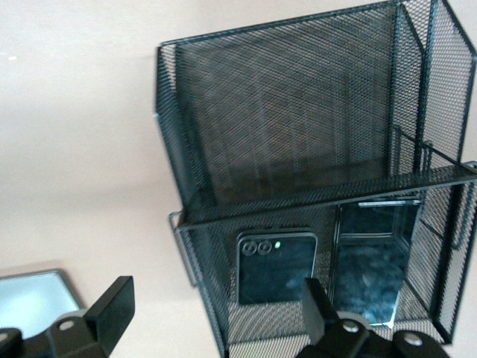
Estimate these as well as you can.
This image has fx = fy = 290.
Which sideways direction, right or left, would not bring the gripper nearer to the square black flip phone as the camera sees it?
left

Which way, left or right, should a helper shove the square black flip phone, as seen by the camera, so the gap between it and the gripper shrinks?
left

